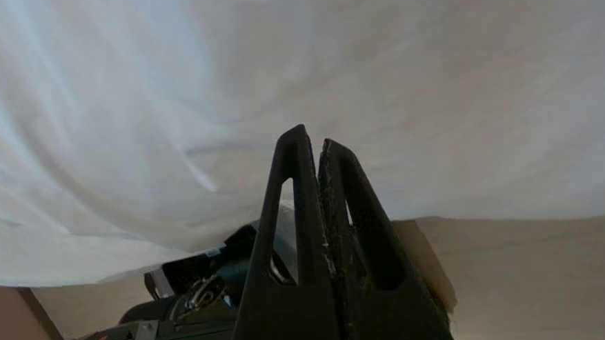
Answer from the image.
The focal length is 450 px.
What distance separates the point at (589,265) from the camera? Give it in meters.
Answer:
about 0.863 meters
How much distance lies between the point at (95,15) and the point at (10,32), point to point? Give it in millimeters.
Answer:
about 64 millimeters
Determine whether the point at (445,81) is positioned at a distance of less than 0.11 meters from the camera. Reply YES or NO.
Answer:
NO
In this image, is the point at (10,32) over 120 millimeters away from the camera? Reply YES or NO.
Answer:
YES
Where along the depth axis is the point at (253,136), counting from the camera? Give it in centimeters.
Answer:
about 28.9 centimeters
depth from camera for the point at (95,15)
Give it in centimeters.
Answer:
about 23.7 centimeters
